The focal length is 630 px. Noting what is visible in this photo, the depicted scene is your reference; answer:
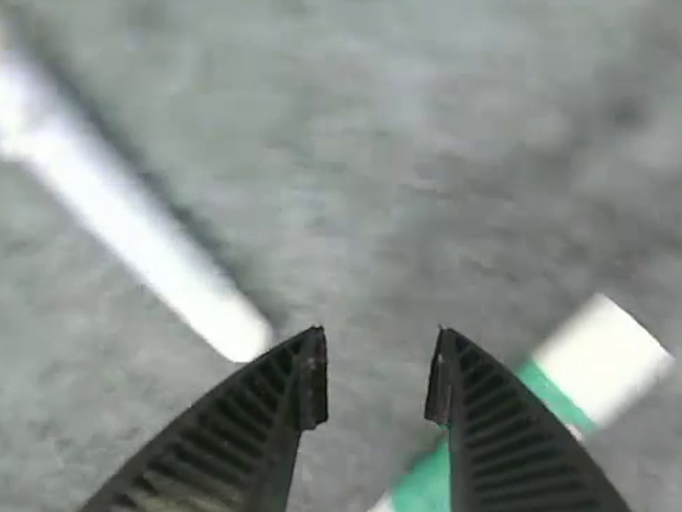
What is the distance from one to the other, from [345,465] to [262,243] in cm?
6.3

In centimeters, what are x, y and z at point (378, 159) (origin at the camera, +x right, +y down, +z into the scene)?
(0.9, -2.2, 14.1)

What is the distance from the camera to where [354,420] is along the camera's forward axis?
0.161 meters

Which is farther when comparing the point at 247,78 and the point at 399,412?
the point at 399,412

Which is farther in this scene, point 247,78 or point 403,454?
point 403,454

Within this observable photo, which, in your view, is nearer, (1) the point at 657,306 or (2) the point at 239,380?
(2) the point at 239,380

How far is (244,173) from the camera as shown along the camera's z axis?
14.3 centimetres

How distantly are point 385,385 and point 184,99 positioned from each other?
82 mm

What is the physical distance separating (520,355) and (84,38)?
0.401ft

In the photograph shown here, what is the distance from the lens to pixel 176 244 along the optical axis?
0.148m

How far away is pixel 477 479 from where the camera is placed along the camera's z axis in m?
0.090

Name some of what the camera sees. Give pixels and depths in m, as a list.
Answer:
- white pen (92, 183): 0.145 m

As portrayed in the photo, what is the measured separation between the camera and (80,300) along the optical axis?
15.4 cm

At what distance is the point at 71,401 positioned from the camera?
161 millimetres

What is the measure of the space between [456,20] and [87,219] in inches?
3.68

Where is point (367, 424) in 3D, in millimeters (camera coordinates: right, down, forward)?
(7, 43, 161)

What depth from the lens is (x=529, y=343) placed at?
153mm

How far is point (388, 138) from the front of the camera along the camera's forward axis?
14.0cm
